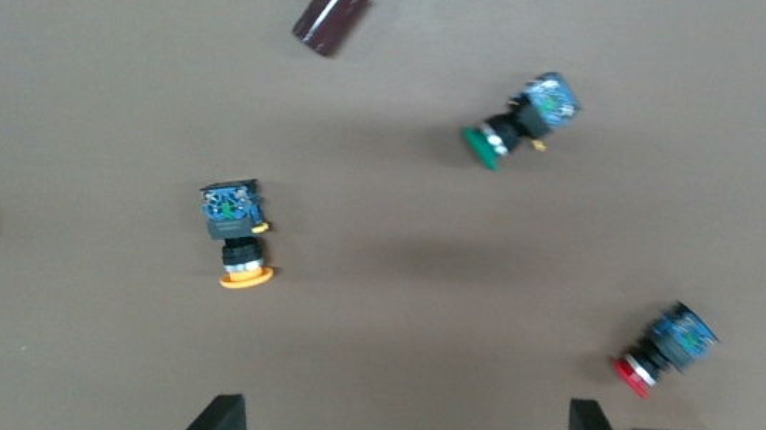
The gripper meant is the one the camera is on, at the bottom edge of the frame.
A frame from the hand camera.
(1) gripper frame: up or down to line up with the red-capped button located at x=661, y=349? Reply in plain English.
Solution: To aim directly at the red-capped button located at x=661, y=349, the end effector must shift, in its own frame, down.
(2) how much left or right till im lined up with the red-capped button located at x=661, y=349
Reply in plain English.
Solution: The left/right gap between the gripper fingers and the red-capped button located at x=661, y=349 measures 7.2 inches right.
